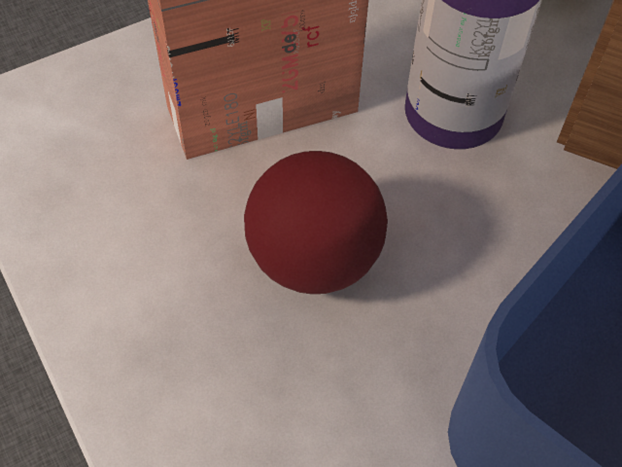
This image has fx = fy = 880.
From the camera's viewpoint, the farther of the ball at pixel <315, 222> and the spot at pixel <505, 104> is the spot at pixel <505, 104>.
The distance from the camera to the spot at pixel <328, 61> is 0.445m.
The distance between the lens and the spot at pixel <390, 33> is 0.522m.
The spot at pixel <97, 306> lies at roughly 0.423m from the camera.
The spot at pixel <540, 413> lies at roughly 0.395m from the camera.
From the viewpoint of this photo, the spot at pixel <425, 379> is 0.406m away.
